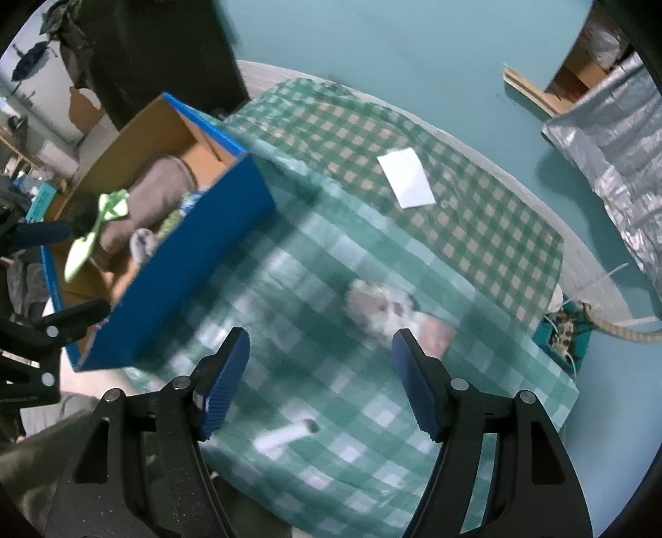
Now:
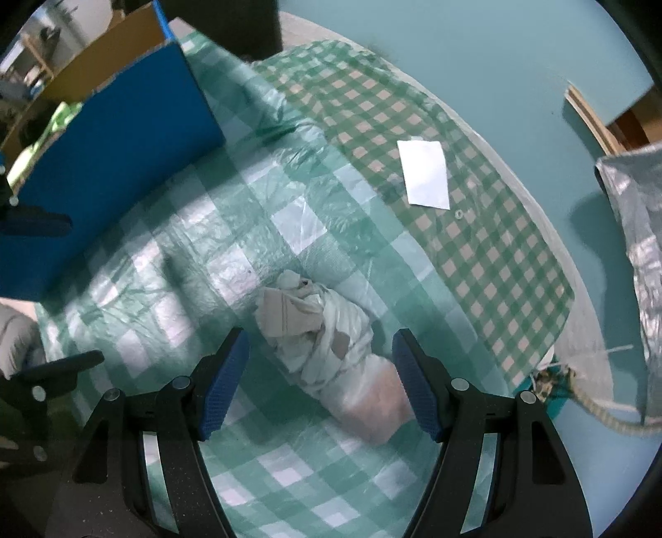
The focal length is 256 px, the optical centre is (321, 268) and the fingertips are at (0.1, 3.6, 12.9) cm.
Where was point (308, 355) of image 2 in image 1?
[384, 320]
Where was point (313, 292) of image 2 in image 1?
[375, 287]
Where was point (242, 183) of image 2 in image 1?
[302, 234]
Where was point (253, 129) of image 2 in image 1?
[293, 194]
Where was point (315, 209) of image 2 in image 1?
[355, 240]
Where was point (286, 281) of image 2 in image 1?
[358, 285]
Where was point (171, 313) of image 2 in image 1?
[281, 332]
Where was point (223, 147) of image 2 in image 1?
[277, 212]
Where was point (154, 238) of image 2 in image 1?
[248, 285]
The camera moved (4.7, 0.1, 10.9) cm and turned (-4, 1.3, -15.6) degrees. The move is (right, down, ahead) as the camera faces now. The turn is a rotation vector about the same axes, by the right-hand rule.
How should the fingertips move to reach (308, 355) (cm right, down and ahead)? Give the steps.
In image 1: (384, 320)
Lens distortion: small
Without the rotation = (384, 320) rotated by (4, -1.3, 15.6) degrees = (364, 316)
Parallax in x = 364 - 308 = 56 px
Pixels from centre = 364 - 321 = 43 px
Depth = (focal length * move right - pixels from centre * move ahead) / parallax = (256 * 4.7 - 43 * 10.9) / 56 = (1203.2 - 468.7) / 56 = 734.5 / 56 = 13.1 cm
Right of the camera ≈ -0.7 cm
Down from the camera ≈ 4.6 cm
Offset = (right, down, depth) - fingertips = (-0.7, 4.6, 13.1) - (0.1, 3.6, 12.9) = (-0.8, 1.0, 0.2) cm
Between the fingers? yes
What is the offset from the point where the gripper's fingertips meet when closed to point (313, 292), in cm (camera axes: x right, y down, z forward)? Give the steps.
In image 1: (375, 287)
Lens distortion: small
Without the rotation = (375, 287) rotated by (4, -1.3, 15.6) degrees = (364, 282)
Parallax in x = 364 - 313 = 51 px
Pixels from centre = 364 - 321 = 43 px
Depth = (focal length * move right - pixels from centre * move ahead) / parallax = (256 * 4.7 - 43 * 10.9) / 51 = (1203.2 - 468.7) / 51 = 734.5 / 51 = 14.4 cm
Right of the camera = (x - centre x) * depth / focal length = (313 - 321) * 14.4 / 256 = -0.5 cm
Down from the camera = (y - centre y) * depth / focal length = (292 - 268) * 14.4 / 256 = 1.4 cm
Offset = (right, down, depth) - fingertips = (-0.5, 1.4, 14.4) - (0.1, 3.6, 12.9) = (-0.6, -2.2, 1.5) cm
Between the fingers? no
